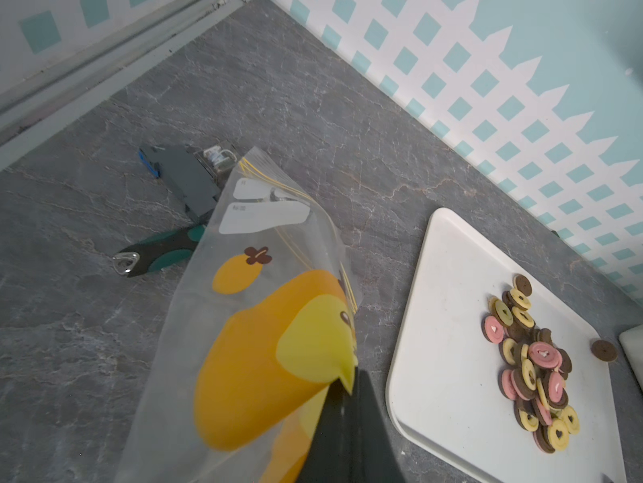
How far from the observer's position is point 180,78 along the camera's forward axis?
0.29 metres

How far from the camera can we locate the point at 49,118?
241mm

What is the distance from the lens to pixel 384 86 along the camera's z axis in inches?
17.97

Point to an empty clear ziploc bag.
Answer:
(259, 334)

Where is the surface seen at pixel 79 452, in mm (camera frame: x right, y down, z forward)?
(-141, 115, 177)

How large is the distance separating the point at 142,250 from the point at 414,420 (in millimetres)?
272

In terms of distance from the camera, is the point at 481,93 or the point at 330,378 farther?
the point at 481,93

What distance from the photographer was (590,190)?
1.484 feet

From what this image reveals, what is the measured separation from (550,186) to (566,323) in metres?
0.24

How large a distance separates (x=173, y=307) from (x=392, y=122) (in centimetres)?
36.7

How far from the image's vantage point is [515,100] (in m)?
0.40

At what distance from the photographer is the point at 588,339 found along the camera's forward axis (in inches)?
16.27

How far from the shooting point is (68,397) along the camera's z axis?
0.18 m

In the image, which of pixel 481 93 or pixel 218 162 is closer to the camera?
pixel 218 162

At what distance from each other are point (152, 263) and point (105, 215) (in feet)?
0.18

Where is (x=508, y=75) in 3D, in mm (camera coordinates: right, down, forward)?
(284, -235, 375)

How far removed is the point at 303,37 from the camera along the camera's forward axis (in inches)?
15.51

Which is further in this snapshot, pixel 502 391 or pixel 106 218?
pixel 502 391
